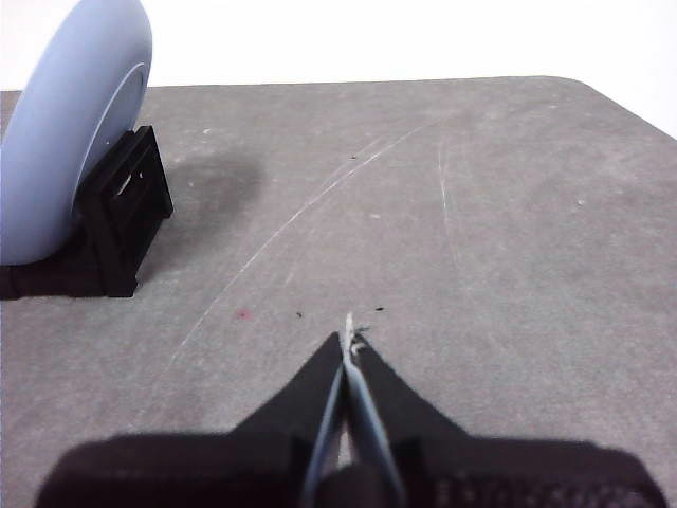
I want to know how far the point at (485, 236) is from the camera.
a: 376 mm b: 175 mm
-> a
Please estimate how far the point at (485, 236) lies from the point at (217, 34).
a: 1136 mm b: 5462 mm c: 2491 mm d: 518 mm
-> d
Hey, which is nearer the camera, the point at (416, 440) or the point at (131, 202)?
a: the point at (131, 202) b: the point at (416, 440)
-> b
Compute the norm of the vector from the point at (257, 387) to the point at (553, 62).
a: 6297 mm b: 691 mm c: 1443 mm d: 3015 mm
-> b
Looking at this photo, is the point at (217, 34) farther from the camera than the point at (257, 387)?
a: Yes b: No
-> a
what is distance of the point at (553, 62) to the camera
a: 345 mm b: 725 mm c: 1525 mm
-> b
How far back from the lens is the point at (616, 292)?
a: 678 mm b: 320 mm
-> b
